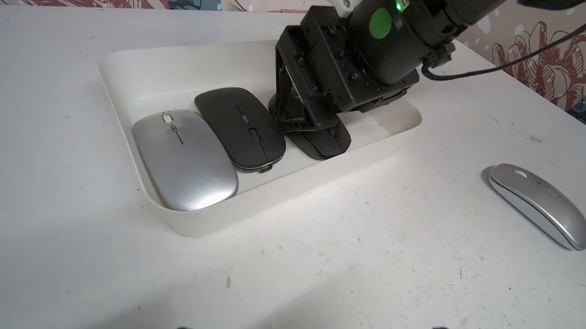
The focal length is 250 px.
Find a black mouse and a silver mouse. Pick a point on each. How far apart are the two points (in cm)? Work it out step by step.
Black mouse: at (236, 114), depth ≈ 23.1 cm
Silver mouse: at (530, 194), depth ≈ 26.9 cm
Difference across the image ≈ 31.6 cm
Depth difference = 26.9 - 23.1 = 3.8 cm
Straight-line distance = √(difference across the image² + depth difference²) = √(31.6² + 3.8²) = 31.8 cm
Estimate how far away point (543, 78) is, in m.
0.556
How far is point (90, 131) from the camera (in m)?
0.218
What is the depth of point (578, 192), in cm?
32.9
